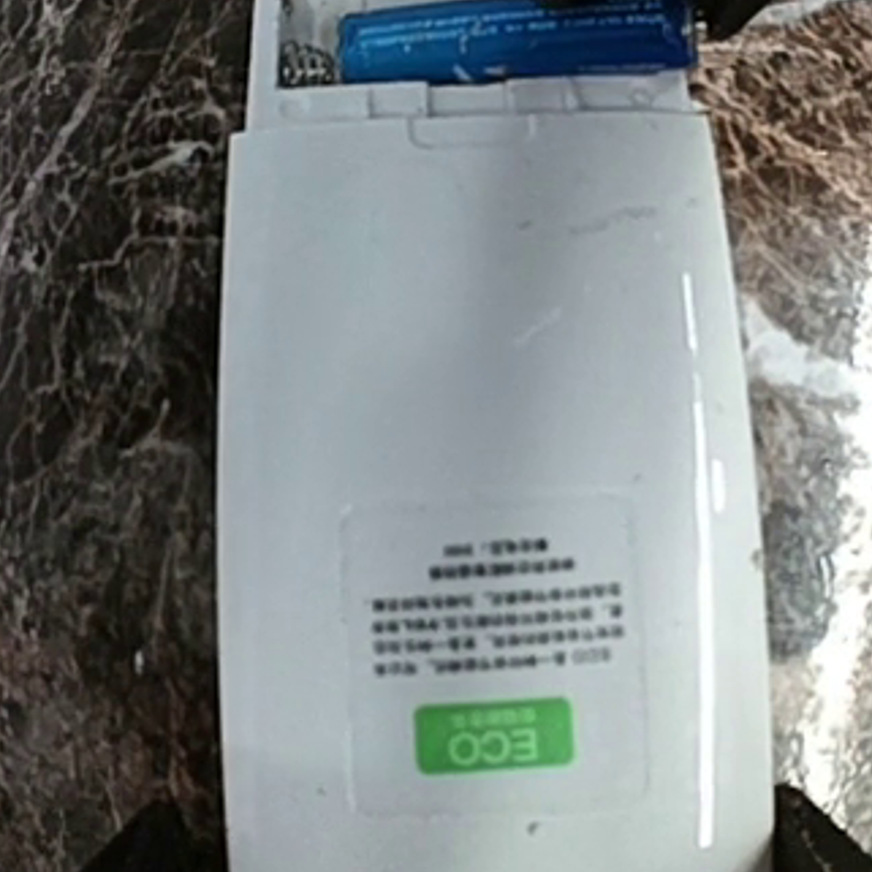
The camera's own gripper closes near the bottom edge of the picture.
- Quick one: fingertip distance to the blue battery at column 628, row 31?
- Measured at the fingertips, my distance to the blue battery is 9.1 centimeters.
